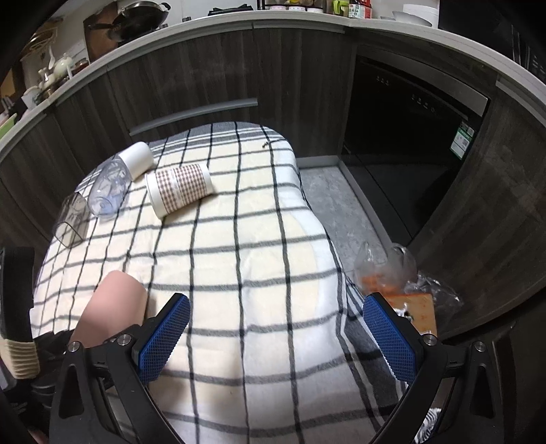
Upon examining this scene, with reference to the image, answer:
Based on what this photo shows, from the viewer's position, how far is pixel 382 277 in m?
0.638

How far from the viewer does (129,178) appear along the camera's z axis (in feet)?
1.146

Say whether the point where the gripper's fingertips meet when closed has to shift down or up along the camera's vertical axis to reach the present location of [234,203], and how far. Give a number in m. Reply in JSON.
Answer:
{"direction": "up", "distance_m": 0.085}

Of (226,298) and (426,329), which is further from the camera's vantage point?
(426,329)

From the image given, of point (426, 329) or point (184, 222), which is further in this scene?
point (426, 329)

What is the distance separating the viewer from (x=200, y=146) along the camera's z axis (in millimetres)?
416

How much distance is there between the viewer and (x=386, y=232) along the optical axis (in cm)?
75.3

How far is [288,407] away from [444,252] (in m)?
0.552

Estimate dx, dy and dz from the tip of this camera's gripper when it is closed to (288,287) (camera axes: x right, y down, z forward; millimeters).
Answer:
(13, 20, 100)

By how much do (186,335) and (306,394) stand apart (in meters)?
0.139

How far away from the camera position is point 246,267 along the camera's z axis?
0.805ft

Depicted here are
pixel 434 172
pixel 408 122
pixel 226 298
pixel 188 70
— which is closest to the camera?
pixel 226 298

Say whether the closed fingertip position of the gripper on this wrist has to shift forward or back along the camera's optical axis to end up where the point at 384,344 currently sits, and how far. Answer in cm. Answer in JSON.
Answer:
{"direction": "back", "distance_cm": 5.1}

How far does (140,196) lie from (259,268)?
0.277 metres

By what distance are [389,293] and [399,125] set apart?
536 millimetres

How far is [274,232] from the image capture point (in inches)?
10.77

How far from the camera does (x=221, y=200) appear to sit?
313 mm

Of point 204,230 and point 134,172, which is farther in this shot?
point 134,172

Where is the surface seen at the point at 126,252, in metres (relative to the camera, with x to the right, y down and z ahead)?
(-0.228, 0.025, 0.261)

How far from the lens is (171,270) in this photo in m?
0.243

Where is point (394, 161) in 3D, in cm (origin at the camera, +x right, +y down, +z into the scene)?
(40.5, -25.4, 60.4)

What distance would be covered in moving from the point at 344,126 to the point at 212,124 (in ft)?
2.243

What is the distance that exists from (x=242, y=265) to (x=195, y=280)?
0.197 feet

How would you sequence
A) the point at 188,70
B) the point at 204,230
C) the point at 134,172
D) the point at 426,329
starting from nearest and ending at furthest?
1. the point at 204,230
2. the point at 134,172
3. the point at 426,329
4. the point at 188,70

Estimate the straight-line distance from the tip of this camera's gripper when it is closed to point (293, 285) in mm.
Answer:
104

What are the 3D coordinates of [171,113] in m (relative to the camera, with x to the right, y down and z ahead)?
(-0.439, -0.513, 0.691)

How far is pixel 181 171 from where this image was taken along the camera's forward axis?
0.271m
